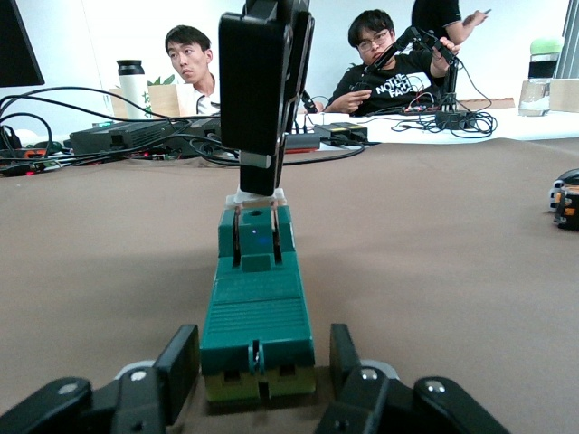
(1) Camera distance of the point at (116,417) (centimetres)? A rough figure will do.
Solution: 9
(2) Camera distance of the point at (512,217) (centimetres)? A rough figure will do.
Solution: 30
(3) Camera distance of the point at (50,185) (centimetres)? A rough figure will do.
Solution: 51
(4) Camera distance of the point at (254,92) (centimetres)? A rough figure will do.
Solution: 16
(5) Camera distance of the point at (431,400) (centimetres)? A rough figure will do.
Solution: 10
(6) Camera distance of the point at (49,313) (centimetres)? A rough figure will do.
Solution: 21
